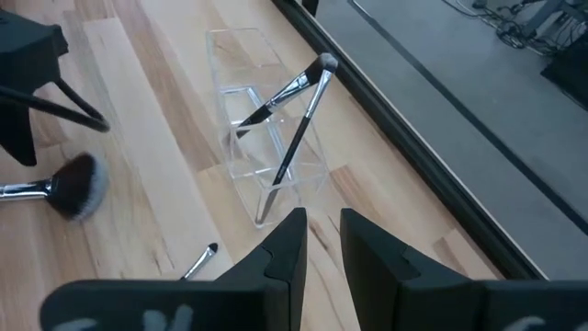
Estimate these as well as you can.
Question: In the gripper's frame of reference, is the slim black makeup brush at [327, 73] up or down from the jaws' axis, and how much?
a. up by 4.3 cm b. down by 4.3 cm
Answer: a.

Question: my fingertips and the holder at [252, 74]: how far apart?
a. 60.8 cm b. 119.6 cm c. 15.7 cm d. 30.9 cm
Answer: d.

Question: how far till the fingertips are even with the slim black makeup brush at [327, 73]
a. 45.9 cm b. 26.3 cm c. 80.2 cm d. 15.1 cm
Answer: d.

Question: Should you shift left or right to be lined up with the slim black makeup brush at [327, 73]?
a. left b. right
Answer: b.

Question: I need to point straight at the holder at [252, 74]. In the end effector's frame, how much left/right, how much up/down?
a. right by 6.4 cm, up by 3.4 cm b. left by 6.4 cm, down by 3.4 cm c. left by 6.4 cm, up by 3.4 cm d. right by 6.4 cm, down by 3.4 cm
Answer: c.

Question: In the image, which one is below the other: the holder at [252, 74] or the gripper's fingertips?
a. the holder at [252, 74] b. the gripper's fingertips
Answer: b.

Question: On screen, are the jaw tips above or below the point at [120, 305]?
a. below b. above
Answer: b.

